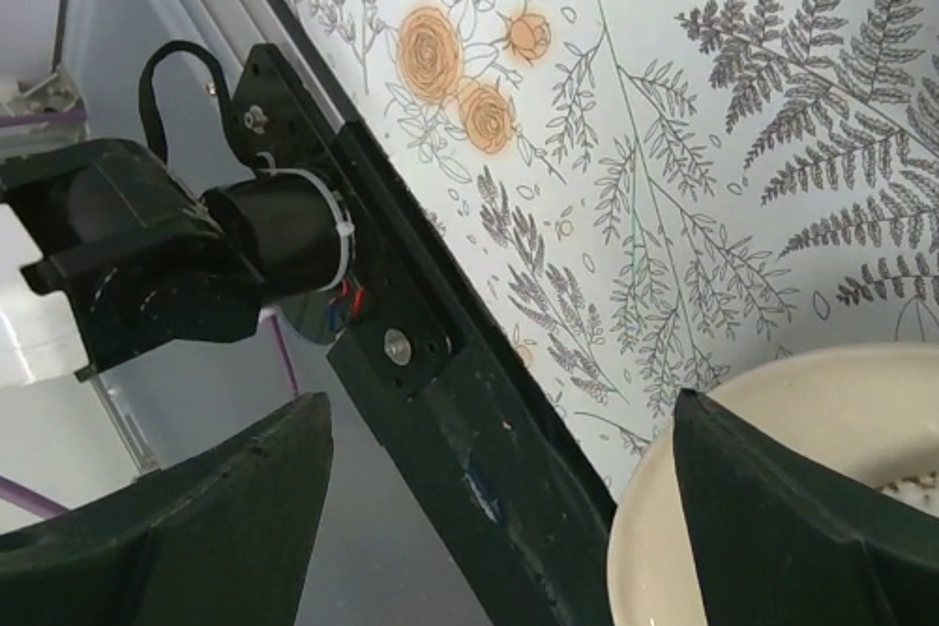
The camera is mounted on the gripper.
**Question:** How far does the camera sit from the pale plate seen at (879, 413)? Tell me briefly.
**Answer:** The pale plate sits about 17.9 centimeters away.

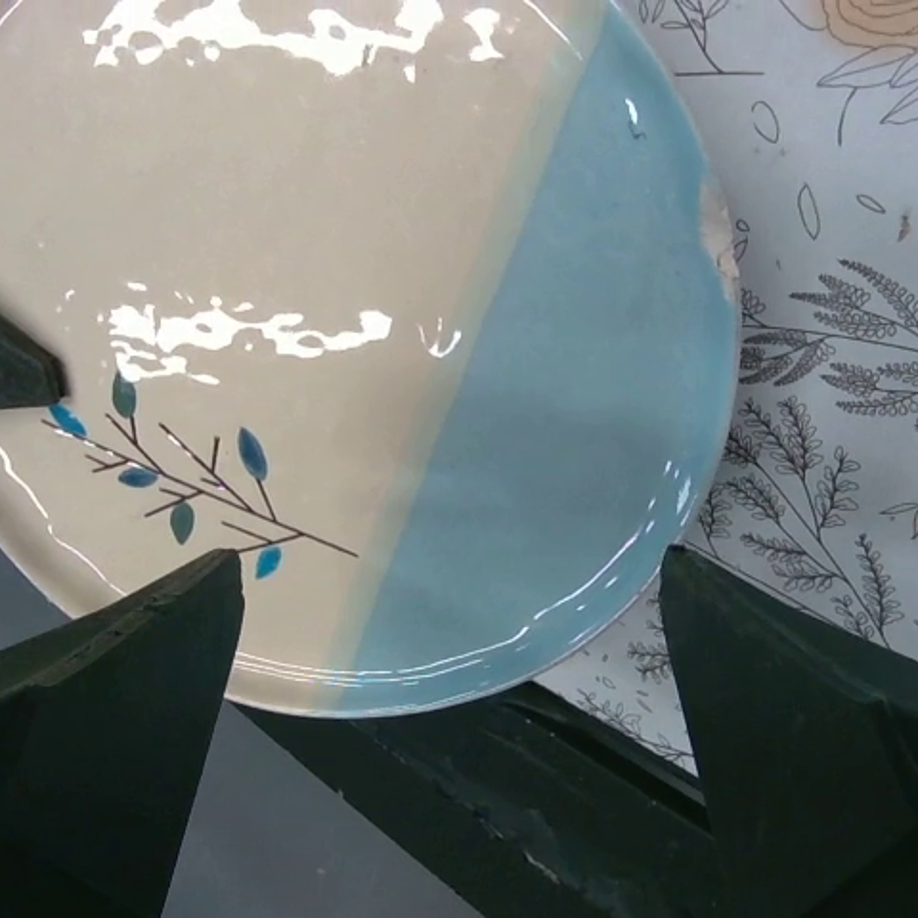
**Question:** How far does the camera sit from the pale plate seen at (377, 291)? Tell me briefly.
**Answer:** The pale plate sits about 17.3 centimeters away.

